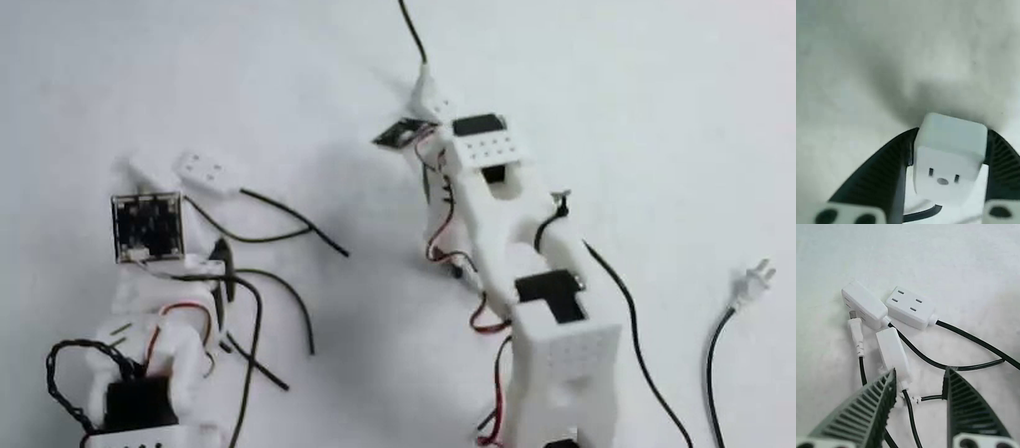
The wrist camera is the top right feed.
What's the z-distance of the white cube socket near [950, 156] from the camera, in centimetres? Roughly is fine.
11
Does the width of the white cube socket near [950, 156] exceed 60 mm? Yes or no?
no
